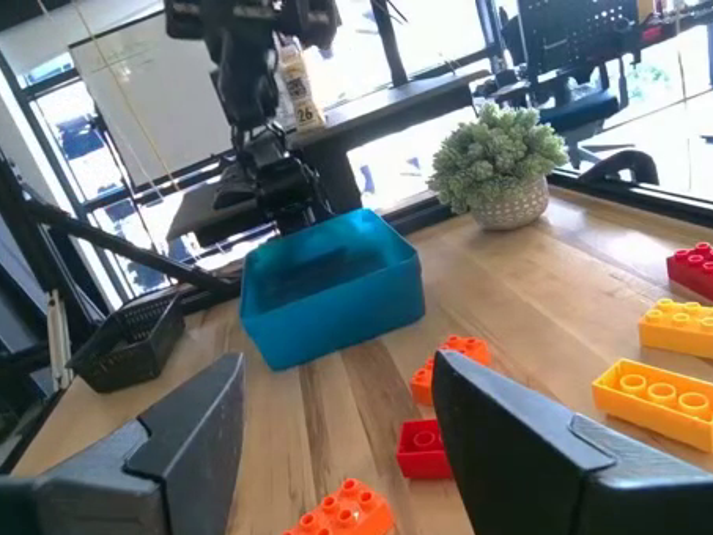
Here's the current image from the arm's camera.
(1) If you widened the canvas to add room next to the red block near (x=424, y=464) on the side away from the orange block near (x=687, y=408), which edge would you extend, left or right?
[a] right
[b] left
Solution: b
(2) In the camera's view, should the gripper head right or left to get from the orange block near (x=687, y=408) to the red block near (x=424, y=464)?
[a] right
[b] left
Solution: b
